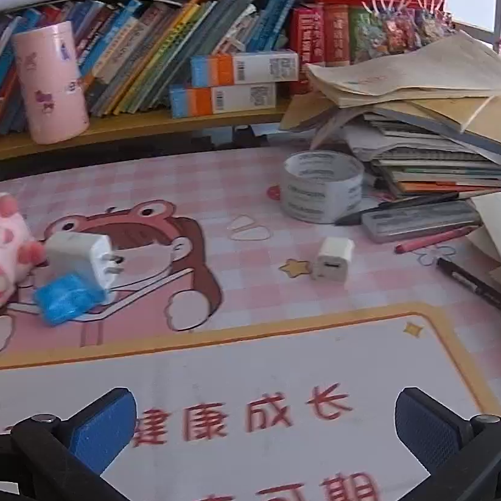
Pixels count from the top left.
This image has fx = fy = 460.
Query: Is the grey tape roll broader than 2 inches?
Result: yes
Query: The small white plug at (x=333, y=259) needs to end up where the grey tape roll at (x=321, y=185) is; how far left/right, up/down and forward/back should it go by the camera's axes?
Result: left 0 inches, up 3 inches, forward 2 inches
